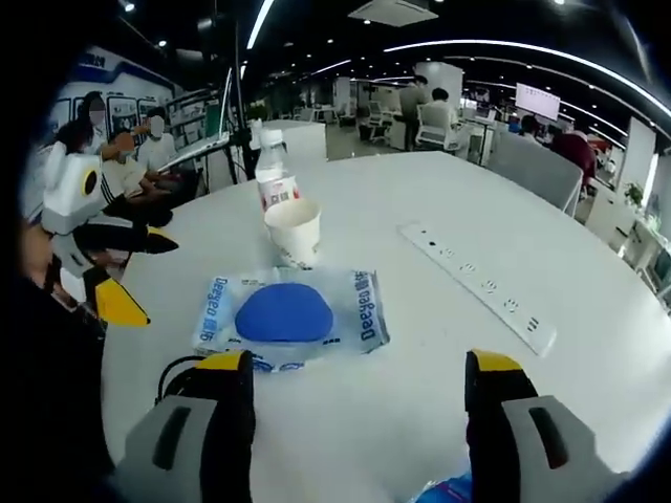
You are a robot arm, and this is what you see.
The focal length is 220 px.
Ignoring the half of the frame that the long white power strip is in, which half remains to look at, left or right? left
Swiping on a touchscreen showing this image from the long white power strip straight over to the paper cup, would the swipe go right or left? left
